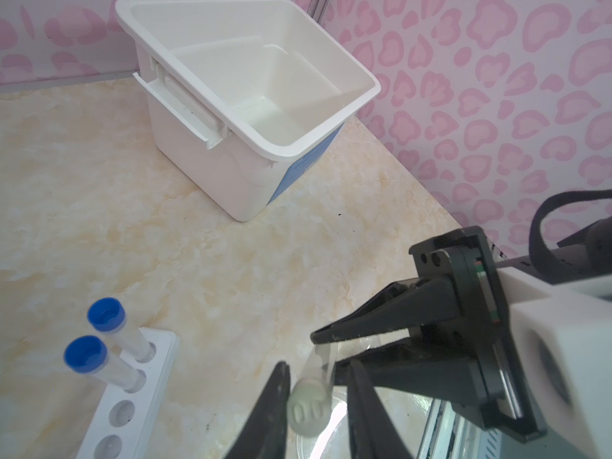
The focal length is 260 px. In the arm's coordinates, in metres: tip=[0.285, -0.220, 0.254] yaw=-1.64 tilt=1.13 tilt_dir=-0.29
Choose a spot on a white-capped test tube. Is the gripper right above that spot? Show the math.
White-capped test tube: at (309, 409)
Where the gripper would land: (215, 409)
Offset right in the image: about -0.003 m
Offset up in the image: about -0.009 m
Image right, in the arm's axes = (cos(yaw), sin(yaw)) = (cos(-1.64), sin(-1.64)) = (-0.069, -0.998)
Image up, in the arm's axes = (-sin(yaw), cos(yaw)) = (0.998, -0.069)
Move = offset right * image right + offset up * image up = -0.003 * (-0.069, -0.998) + (-0.009) * (0.998, -0.069) = (-0.009, 0.004) m
Target = tip + move = (0.285, -0.220) + (-0.009, 0.004) = (0.276, -0.216) m
Length of the move = sqrt((-0.009)^2 + 0.004^2) = 0.010 m
Lined up (within 0.02 m)? 0.010 < 0.02, so yes
